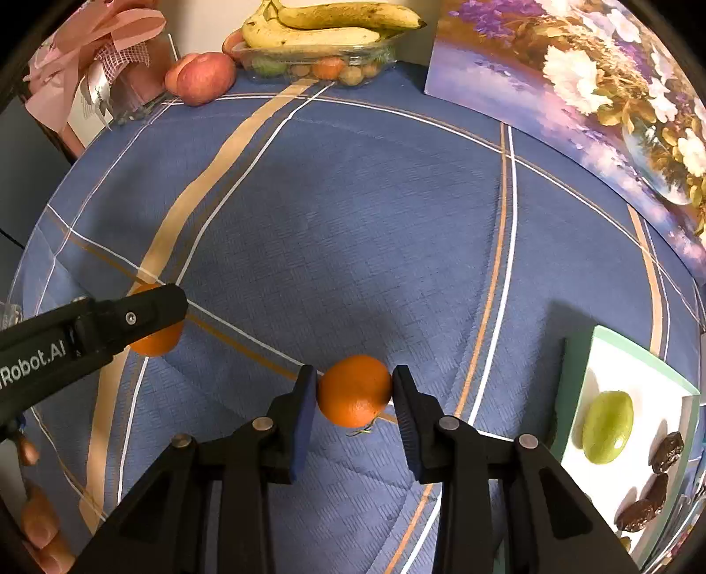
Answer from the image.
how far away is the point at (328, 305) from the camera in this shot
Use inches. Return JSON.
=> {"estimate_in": 5.9}
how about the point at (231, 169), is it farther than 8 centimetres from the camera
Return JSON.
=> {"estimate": true}
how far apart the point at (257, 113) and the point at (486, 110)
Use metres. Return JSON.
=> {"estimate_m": 0.237}
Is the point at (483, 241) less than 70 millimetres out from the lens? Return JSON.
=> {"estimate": false}
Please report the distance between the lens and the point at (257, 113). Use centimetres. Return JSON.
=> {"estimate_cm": 20.9}
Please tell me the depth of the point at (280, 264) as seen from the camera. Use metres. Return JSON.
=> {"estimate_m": 0.157}
